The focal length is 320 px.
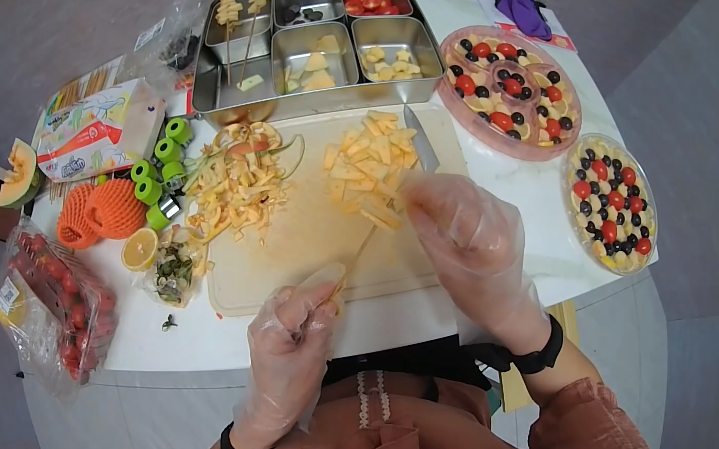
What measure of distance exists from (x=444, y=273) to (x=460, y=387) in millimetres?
266

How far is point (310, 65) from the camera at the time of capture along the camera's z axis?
1.389 feet

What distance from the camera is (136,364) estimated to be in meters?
0.314

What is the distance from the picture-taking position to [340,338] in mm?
339

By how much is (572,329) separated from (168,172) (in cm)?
87.8

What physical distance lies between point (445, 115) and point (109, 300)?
0.520 metres

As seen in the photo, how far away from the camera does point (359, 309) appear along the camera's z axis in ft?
1.125

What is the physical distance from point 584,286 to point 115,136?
64.7 cm

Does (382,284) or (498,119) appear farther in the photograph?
(498,119)

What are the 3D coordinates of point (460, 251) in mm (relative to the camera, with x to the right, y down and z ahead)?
(72, 19, 220)

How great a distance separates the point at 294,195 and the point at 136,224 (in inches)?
8.44

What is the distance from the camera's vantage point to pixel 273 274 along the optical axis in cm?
34.9

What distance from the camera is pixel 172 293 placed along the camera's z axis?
1.029 feet

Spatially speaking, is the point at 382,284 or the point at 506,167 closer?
the point at 382,284

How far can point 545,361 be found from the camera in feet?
0.800

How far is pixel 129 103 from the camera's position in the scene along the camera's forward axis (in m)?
0.310

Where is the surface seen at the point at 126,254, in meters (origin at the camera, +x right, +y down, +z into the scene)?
(-0.292, 0.035, 0.318)

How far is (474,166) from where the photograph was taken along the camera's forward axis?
0.392 metres

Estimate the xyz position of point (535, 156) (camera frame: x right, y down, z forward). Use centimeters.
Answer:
(24.7, -9.8, 38.9)

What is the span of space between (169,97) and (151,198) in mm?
195
